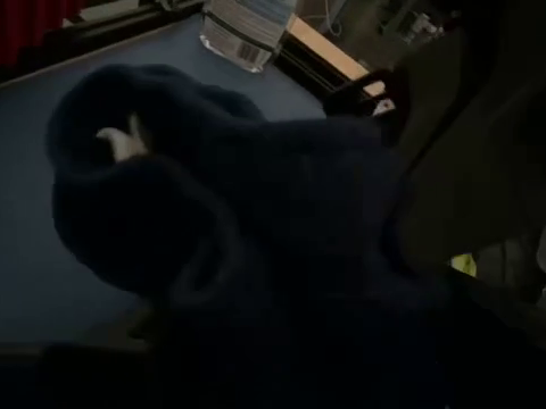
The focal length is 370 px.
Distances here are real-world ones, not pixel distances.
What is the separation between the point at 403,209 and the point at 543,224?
0.04 meters

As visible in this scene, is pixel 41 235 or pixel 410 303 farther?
pixel 41 235

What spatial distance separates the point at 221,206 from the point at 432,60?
0.09 metres

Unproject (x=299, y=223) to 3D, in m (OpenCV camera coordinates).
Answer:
(0.006, 0.004, 0.082)

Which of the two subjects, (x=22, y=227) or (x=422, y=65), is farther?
(x=22, y=227)

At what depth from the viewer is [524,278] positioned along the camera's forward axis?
1.144ft

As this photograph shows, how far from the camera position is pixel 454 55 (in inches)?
4.46

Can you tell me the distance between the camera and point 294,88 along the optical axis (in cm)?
54.2

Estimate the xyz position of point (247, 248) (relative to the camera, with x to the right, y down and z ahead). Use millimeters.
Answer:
(-6, 10, 84)

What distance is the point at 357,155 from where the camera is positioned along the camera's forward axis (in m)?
0.08

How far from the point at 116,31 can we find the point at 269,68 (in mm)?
206

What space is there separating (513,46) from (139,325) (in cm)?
11.0

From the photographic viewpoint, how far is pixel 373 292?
3.15 inches

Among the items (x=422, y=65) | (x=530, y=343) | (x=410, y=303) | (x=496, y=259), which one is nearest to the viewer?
(x=530, y=343)

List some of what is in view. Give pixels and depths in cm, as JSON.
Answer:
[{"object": "garment", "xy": [267, 227], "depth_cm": 8.4}]

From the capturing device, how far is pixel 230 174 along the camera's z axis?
0.09 m

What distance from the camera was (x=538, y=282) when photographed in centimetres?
33.7

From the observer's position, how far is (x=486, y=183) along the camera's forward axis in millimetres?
89
